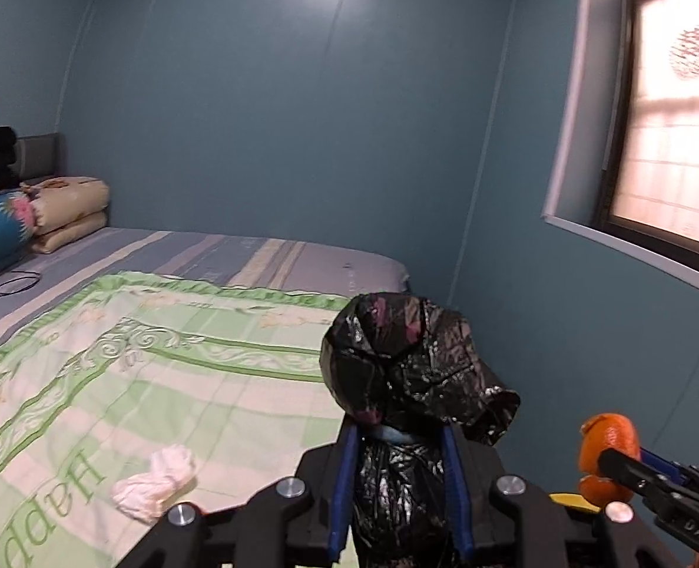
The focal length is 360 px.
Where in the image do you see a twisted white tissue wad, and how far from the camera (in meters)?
(156, 483), 0.340 meters

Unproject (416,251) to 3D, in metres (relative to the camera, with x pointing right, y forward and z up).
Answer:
(0.337, 1.827, 0.167)

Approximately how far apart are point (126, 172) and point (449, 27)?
75.99 inches

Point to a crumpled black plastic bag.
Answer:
(416,400)

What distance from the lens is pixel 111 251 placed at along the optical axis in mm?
1405

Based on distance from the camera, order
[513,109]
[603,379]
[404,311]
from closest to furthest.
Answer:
[404,311], [603,379], [513,109]

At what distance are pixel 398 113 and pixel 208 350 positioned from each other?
1.45 metres

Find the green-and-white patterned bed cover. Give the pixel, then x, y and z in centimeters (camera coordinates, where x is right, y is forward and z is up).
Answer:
(103, 377), at (-47.1, 55.2, -15.4)

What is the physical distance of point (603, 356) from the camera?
578 millimetres

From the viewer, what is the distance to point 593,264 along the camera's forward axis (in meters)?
0.67

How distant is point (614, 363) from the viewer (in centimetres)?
53.7

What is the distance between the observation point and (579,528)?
0.06 meters

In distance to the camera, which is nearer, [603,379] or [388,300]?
[388,300]

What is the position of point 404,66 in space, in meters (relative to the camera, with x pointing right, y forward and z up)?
(0.231, 1.559, 1.096)

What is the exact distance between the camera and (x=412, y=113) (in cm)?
162.8

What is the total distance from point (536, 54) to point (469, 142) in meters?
0.60

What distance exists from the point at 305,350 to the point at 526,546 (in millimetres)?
678

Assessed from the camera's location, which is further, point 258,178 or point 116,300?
point 258,178

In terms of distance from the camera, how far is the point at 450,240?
1.79 metres

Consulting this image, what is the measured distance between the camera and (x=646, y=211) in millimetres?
690
